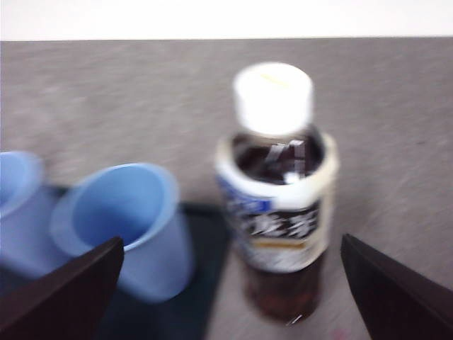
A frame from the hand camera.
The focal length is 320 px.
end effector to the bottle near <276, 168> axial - 3 cm.
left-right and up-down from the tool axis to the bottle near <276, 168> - Right by 2 cm, then up by 2 cm.
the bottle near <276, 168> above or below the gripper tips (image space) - Above.
